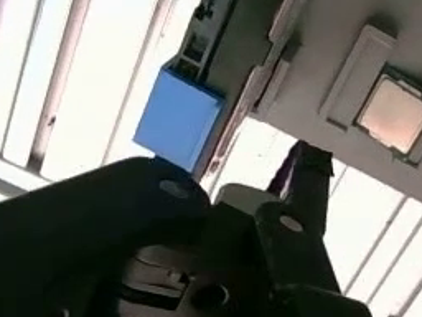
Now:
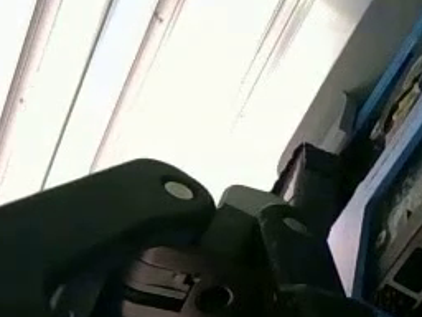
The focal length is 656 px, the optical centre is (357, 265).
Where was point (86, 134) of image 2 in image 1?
[45, 56]
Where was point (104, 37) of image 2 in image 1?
out of view
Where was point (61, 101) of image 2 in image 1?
[23, 30]
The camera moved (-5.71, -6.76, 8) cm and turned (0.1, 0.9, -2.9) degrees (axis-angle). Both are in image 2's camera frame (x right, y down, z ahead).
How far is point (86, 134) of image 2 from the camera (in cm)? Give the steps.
Same point in image 1: (45, 56)
Lens distortion: small
Without the rotation = (45, 56) rotated by (-0.1, -0.9, 2.9) degrees = (44, 40)
Disparity in y = 40 - 134 = -94 px
Pixels from centre = 40 - 265 = -225 px
Depth = (focal length · move down - pixels from centre · move ahead) / disparity = (656 · (-6.76) - (-225) · 8) / (-94) = (-4434.56 - (-1800)) / (-94) = -2634.56 / (-94) = 28.0 cm
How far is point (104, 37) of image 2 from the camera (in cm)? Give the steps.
Same point in image 1: out of view, so can't triangulate
Depth by eye ≈ 24.9 cm
